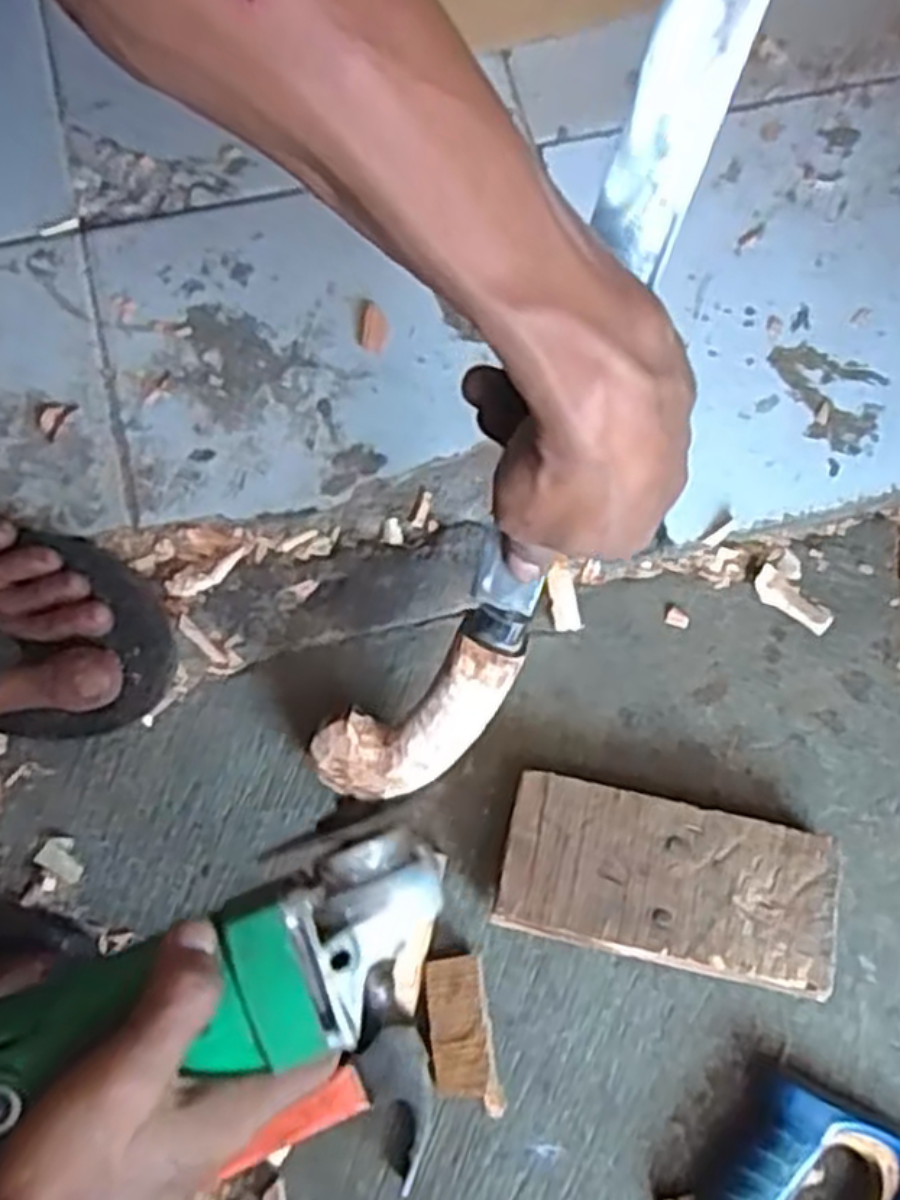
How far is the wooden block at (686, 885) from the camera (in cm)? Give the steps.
Endpoints: (503, 846), (836, 922)
Actual span ≈ 18.0 cm
Apparent span = sqrt((836 - 503)^2 + (922 - 846)^2) = 342 px
Focal length ≈ 1020 px
Depth = focal length * actual span / apparent span = 1020 * 18.0 / 342 = 53.7 cm
